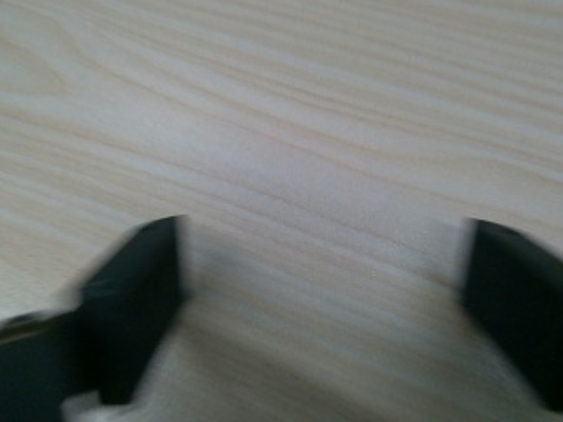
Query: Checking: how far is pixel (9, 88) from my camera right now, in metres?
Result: approx. 0.136 meters
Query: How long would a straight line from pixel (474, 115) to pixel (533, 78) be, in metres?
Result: approx. 0.030 meters
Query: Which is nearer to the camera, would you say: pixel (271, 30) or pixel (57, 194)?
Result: pixel (57, 194)
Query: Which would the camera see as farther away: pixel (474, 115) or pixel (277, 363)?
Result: pixel (474, 115)
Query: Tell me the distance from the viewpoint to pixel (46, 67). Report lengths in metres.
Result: approx. 0.141 meters
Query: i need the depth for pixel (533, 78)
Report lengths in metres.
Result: approx. 0.137 meters
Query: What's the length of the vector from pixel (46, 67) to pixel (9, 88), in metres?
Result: approx. 0.015 meters
